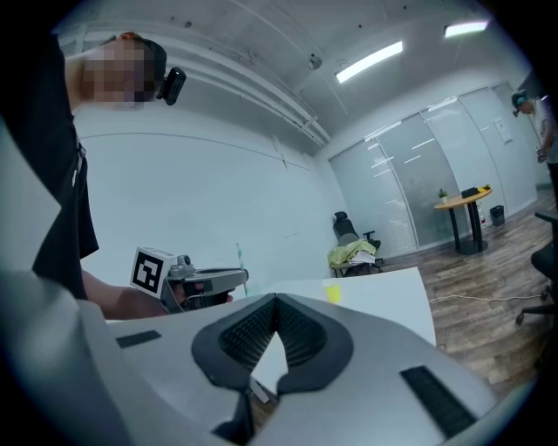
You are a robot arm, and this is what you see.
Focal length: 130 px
Taking depth into account, what's the distance between the spot at pixel column 328, row 283 and the spot at pixel column 309, row 181? Report lengths in m.
1.90 m.
What's the distance from my viewpoint to the spot at pixel column 375, row 185? Report lengths in m.
2.02 m.
What's the camera depth reading for the spot at pixel column 328, row 283? Report lengths in m.
0.47 m.
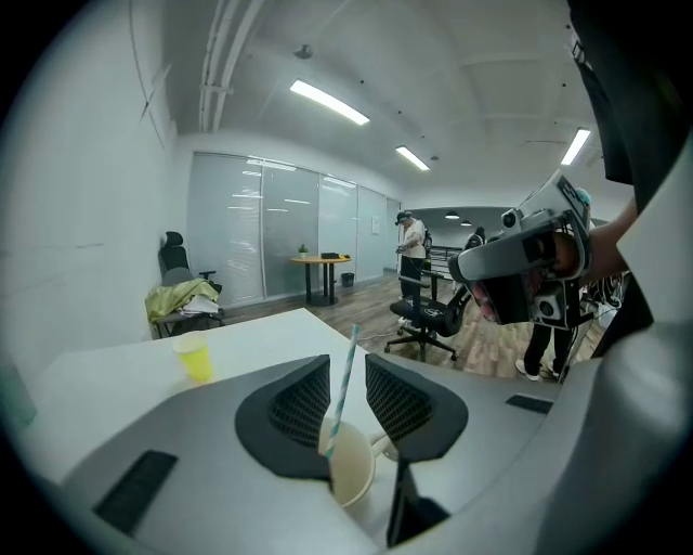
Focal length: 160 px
Taking depth into account, what's the distance between the spot at pixel column 486, row 205 and the spot at pixel column 303, row 285? Report lengths in m.
4.54 m.
What's the distance from my viewpoint to the spot at pixel column 303, row 285? Report lengths in m.
2.87 m.
What's the camera depth reading for the spot at pixel column 381, row 141? Report lengths in m.
2.92 m.
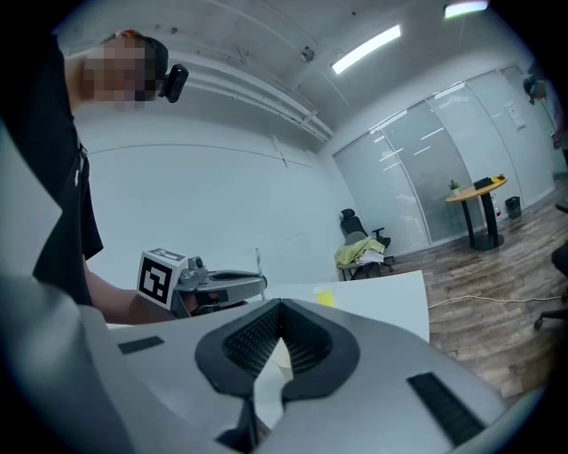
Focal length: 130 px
Taking depth into account, what's the distance between the spot at pixel column 213, row 185 and the spot at pixel column 318, row 309? Report lengths in m.
1.13 m.
What's the distance from my viewpoint to the spot at pixel column 319, row 207? Report lengths in m.
1.90 m.
What's the camera depth reading for the spot at pixel column 318, row 309? Report lengths in m.
0.09 m.
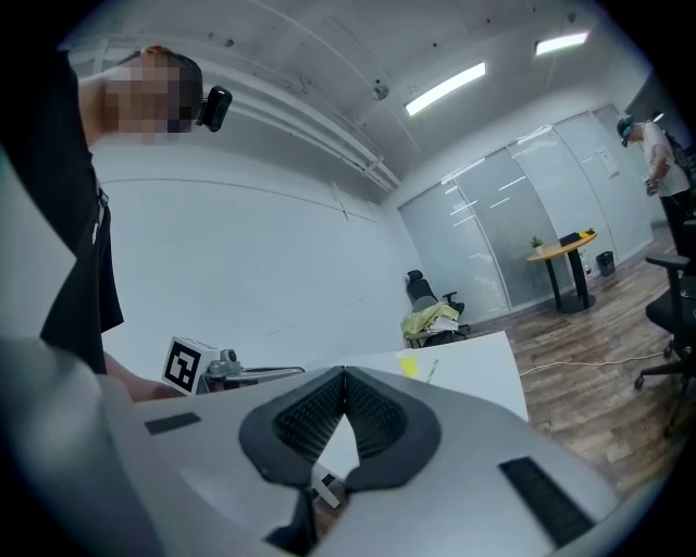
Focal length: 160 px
Taking depth into account, what's the distance between the spot at pixel column 409, row 194 and the spot at pixel column 394, row 348? Report lengths in m.
2.41 m.
What's the distance from my viewpoint to the spot at pixel column 294, row 159? Report lengths in m.
1.53 m.
What's the camera depth reading for the spot at pixel column 295, row 272? Report lengths in m.
1.08 m.
